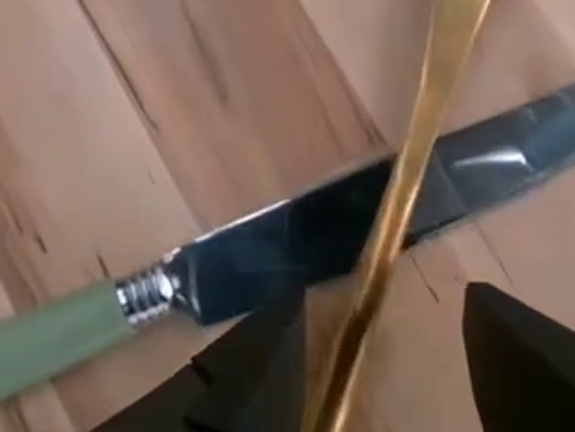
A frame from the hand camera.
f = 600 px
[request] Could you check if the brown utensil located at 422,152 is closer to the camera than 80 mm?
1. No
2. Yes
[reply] 1.
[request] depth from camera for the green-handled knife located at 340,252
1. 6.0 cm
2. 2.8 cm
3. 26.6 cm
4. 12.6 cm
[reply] 4.
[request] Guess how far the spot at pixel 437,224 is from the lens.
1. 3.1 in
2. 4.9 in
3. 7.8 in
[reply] 2.
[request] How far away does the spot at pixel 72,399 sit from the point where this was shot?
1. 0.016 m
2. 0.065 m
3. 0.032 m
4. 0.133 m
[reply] 4.
